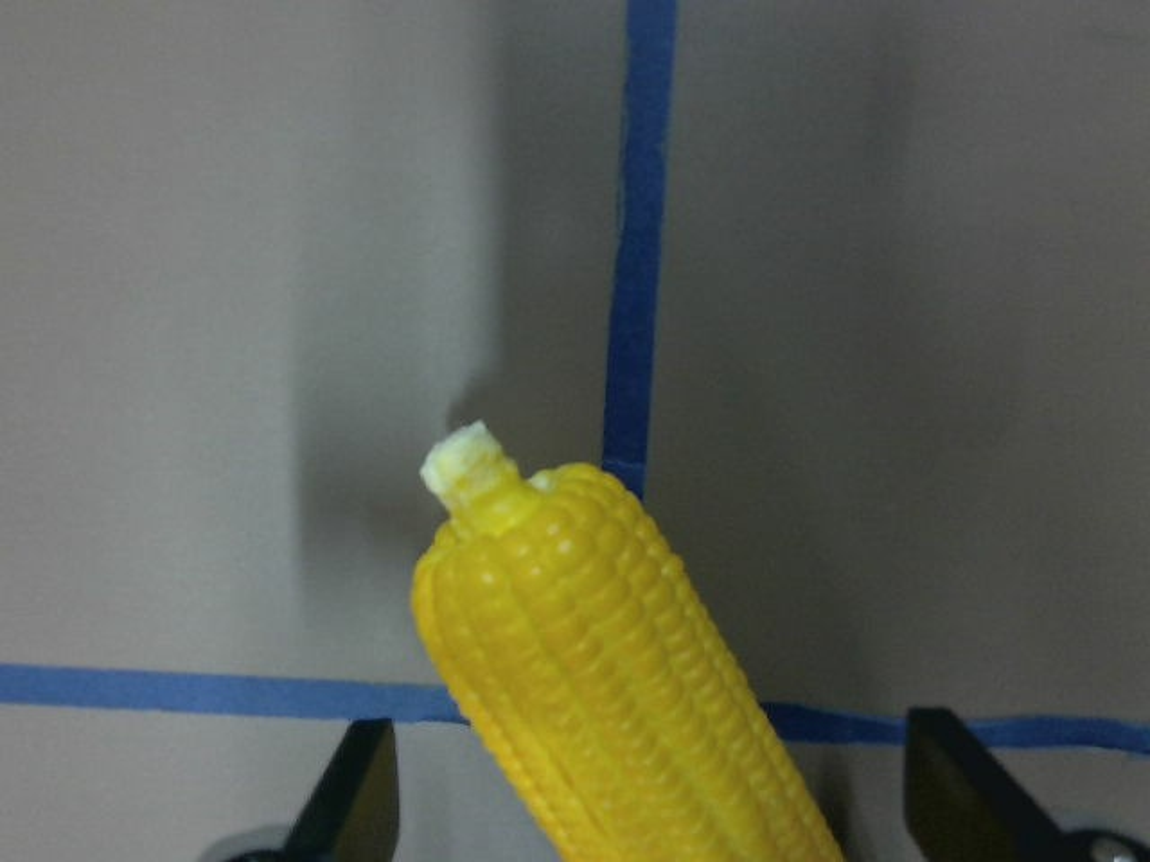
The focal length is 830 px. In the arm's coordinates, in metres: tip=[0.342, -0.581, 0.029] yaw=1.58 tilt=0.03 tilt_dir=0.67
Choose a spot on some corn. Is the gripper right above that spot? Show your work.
Corn: pixel (568, 636)
Going straight down, the gripper lands at: (644, 732)
Gap right in the picture ≈ -0.014 m
Gap up in the picture ≈ 0.025 m
Picture right, in the arm's axes = (cos(yaw), sin(yaw)) = (cos(1.58), sin(1.58)) = (-0.009, 1.000)
Picture up, in the arm's axes = (-sin(yaw), cos(yaw)) = (-1.000, -0.009)
Move = gap right × picture right + gap up × picture up = -0.014 × (-0.009, 1.000) + 0.025 × (-1.000, -0.009) = (-0.025, -0.014) m
New position = tip + move = (0.342, -0.581) + (-0.025, -0.014) = (0.317, -0.595) m
Length of the move = √((-0.025)² + (-0.014)²) = 0.029 m
Lined up (within 0.02 m)? 0.029 ≥ 0.02, so no
